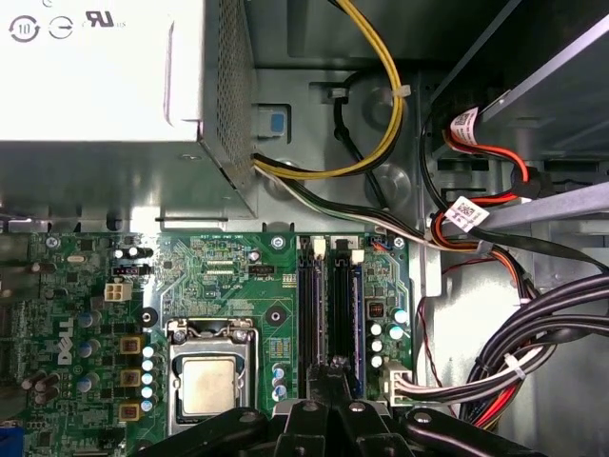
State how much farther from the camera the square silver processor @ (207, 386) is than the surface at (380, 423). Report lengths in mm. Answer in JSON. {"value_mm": 112}
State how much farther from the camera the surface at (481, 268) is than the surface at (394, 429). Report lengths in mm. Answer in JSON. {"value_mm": 143}
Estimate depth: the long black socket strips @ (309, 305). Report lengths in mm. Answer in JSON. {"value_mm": 219}
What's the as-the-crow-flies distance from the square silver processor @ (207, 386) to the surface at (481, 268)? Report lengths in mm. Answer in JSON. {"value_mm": 185}
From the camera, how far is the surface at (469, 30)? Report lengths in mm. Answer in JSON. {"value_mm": 201}
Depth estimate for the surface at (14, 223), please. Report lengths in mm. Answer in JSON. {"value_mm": 220}
